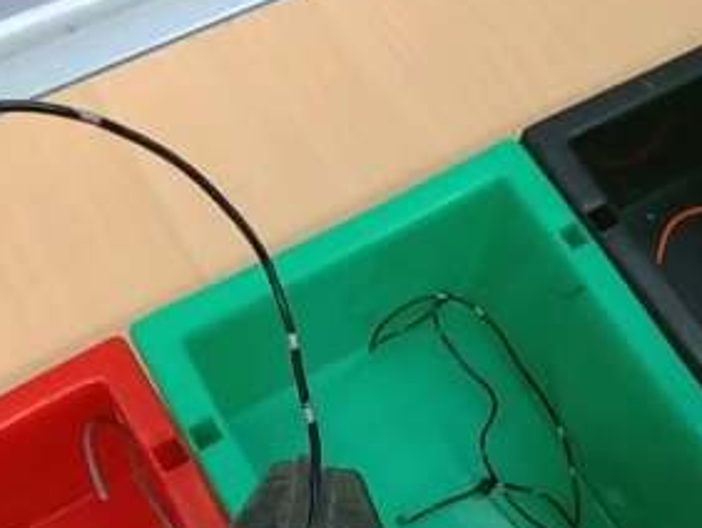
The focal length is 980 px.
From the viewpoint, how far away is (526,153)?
0.904 ft

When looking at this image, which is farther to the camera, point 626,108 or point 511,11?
point 511,11

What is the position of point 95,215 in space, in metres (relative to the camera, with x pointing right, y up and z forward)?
(-0.090, 0.016, 0.348)

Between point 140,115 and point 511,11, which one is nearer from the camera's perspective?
point 140,115

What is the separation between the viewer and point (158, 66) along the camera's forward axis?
37.8cm

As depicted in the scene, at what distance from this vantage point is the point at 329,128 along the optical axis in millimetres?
371

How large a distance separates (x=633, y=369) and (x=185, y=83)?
0.206m

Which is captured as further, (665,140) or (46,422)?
(665,140)

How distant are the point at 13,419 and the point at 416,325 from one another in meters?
0.141

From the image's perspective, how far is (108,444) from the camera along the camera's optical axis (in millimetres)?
260

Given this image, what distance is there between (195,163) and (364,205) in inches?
2.49

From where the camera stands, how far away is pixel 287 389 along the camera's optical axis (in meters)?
0.316

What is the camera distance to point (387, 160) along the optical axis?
366 mm

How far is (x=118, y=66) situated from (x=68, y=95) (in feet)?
0.096

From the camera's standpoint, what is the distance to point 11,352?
1.055 ft

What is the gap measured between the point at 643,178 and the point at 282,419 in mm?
149

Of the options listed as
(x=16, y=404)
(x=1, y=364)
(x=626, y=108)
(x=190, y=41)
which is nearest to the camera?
(x=16, y=404)

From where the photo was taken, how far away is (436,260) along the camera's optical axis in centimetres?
28.7

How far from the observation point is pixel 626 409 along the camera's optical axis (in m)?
0.264

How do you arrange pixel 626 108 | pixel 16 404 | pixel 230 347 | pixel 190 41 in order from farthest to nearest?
1. pixel 190 41
2. pixel 626 108
3. pixel 230 347
4. pixel 16 404

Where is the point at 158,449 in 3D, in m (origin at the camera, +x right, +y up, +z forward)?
(-0.046, -0.044, 0.229)

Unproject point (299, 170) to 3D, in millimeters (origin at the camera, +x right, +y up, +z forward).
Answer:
(-19, 33, 361)

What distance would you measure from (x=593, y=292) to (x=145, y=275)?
0.515ft
